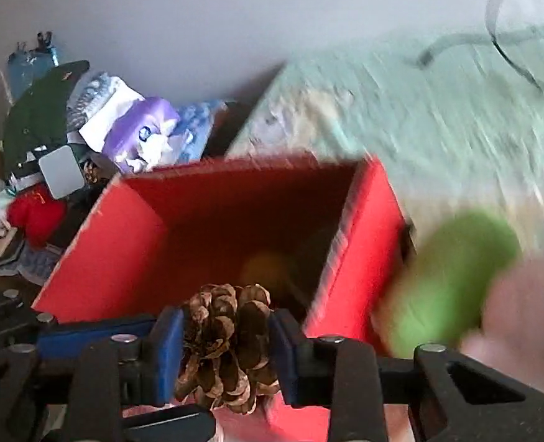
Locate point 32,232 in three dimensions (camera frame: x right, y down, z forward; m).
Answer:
(-0.424, 0.024, 0.739)

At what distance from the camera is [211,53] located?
813 mm

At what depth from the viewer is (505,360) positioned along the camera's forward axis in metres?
0.224

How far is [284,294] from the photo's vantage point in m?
0.364

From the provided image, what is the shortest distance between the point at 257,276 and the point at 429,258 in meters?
0.150

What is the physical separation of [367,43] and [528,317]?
0.530 meters

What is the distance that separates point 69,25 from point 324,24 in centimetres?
59.5

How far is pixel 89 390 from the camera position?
7.1 cm

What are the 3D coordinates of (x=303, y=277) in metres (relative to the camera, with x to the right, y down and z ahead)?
(0.025, 0.043, 0.353)

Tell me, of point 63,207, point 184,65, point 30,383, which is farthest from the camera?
point 184,65

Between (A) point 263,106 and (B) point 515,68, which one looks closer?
(B) point 515,68

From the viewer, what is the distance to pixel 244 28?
734mm

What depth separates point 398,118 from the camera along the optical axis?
51.0 cm

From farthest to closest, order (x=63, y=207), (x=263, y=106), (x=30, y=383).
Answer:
(x=63, y=207)
(x=263, y=106)
(x=30, y=383)

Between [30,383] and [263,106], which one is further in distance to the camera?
[263,106]

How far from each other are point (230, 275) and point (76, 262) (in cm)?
15.6

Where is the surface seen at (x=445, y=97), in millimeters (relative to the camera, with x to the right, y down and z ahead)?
(202, -138, 491)

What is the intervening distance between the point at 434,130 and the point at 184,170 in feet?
0.876

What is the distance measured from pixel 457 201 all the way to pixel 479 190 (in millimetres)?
23

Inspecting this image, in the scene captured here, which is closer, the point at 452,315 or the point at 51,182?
the point at 452,315

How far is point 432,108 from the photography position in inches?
19.36

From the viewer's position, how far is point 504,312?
9.49 inches

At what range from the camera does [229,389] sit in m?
0.133
